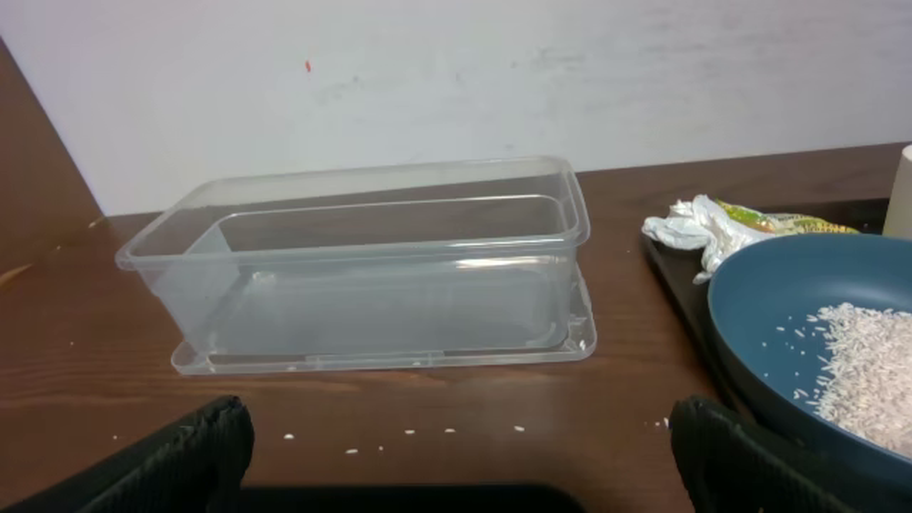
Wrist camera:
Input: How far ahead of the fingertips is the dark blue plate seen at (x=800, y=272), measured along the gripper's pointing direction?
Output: About 0.226 metres along the axis.
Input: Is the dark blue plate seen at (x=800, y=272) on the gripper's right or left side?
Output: Right, that's it.
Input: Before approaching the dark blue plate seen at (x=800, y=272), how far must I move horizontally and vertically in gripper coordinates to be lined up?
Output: Go 0.249 metres to the right and 0.085 metres down.
